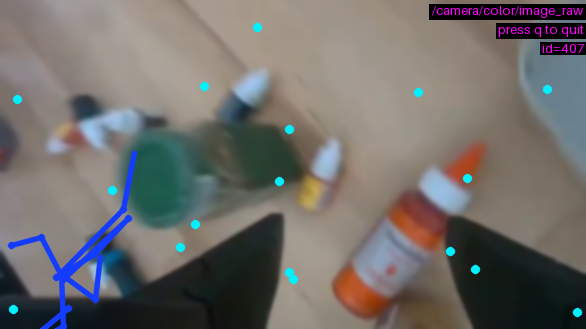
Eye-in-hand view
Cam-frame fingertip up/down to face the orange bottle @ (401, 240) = down
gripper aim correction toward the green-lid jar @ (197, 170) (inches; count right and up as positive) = -2.7, 0.0
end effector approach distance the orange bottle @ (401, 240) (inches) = 2.9
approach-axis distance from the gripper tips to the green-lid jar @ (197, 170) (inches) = 1.8
